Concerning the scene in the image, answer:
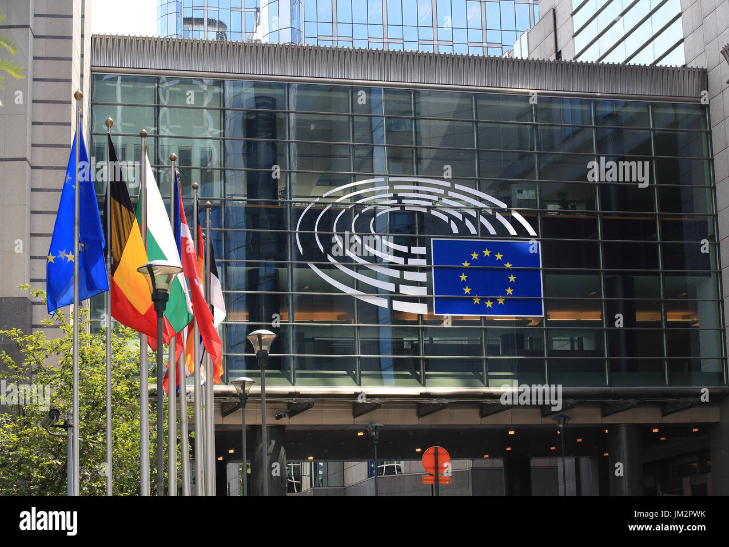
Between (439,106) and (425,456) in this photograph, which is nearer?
(425,456)

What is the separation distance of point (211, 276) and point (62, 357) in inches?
251

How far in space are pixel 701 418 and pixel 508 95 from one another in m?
15.4

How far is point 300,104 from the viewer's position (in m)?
38.1

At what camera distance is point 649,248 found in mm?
39587

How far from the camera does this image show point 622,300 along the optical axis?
38866 millimetres

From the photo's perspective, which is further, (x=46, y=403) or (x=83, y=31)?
(x=83, y=31)

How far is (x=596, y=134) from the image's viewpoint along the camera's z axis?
40.1m

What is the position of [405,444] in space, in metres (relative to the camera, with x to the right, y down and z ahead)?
(1.97, 8.16, 45.57)

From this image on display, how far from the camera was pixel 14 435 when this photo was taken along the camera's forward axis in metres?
24.3

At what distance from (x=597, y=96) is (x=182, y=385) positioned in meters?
26.4

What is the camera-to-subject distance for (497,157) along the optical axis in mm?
39012

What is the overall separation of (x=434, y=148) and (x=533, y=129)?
450 centimetres

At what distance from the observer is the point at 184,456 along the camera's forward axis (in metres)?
20.1

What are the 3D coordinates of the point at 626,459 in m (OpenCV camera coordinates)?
(10.54, 7.48, 38.30)

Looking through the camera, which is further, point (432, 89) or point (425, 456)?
point (432, 89)

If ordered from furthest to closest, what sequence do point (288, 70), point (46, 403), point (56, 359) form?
point (288, 70)
point (56, 359)
point (46, 403)

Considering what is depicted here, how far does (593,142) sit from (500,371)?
1065cm

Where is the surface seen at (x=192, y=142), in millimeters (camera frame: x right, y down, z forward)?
(-6661, -5078, 36861)

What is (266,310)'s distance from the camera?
36.0 metres

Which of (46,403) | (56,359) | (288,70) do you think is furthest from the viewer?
(288,70)

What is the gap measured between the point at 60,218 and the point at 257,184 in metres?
18.9

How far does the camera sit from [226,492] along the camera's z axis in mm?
60919
